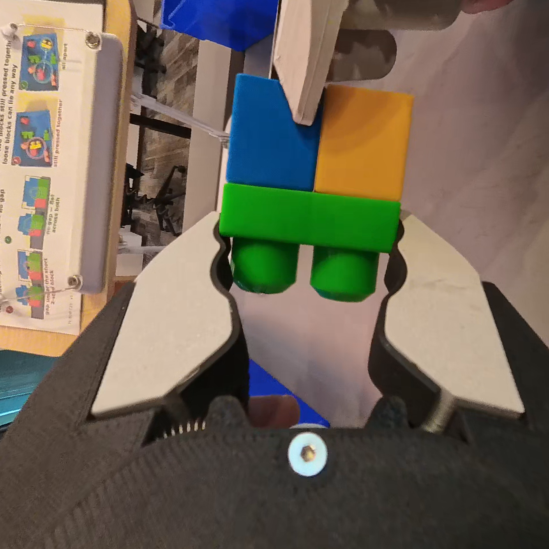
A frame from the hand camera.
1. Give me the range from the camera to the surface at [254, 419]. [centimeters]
about 11.4 cm
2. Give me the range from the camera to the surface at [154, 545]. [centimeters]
about 4.8 cm
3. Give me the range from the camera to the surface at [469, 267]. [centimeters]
about 8.7 cm
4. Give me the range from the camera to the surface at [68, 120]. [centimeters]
about 27.1 cm
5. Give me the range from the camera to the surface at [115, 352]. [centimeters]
about 7.6 cm
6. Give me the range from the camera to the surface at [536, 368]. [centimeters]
about 6.3 cm
